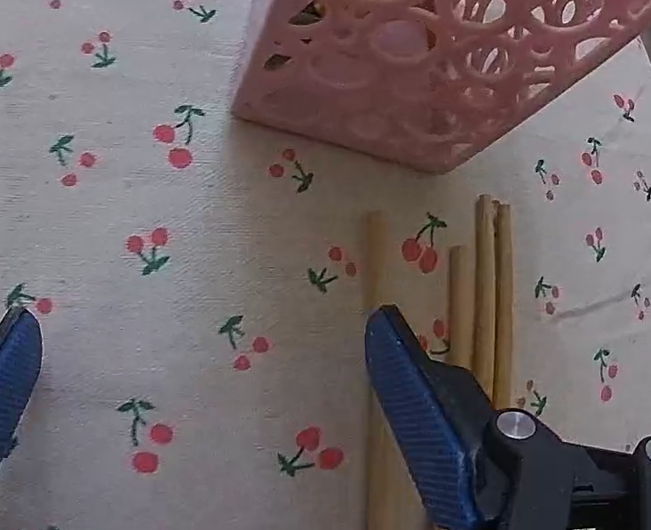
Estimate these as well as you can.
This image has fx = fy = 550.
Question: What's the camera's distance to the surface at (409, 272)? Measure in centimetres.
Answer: I'd estimate 15.6 centimetres.

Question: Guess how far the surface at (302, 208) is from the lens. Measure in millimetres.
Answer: About 148 millimetres.

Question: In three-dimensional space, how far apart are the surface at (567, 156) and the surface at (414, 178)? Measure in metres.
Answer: They're about 0.070 metres apart.

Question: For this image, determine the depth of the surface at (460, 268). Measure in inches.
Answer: 6.3 inches or so.

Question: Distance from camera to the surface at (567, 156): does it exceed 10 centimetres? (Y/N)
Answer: Y

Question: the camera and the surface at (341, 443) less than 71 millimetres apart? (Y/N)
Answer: N

